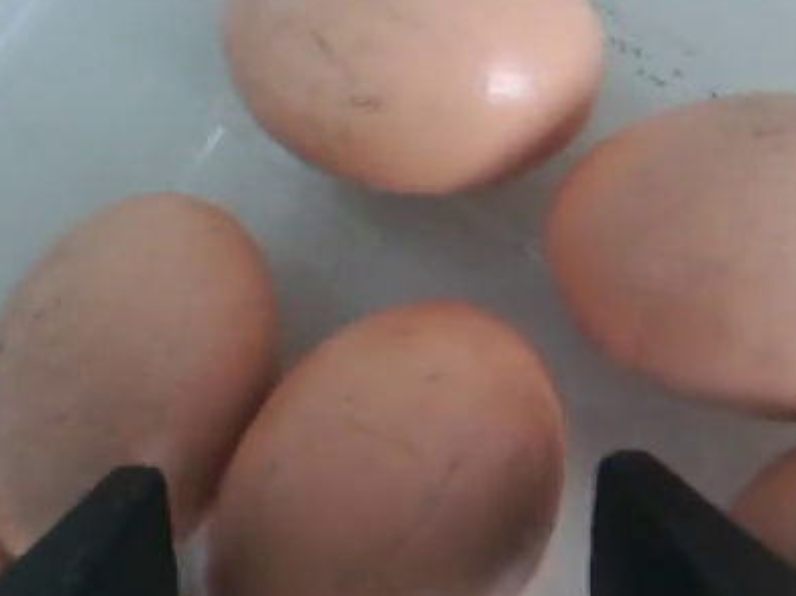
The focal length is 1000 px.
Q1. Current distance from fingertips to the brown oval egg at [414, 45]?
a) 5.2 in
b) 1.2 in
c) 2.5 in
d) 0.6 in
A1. c

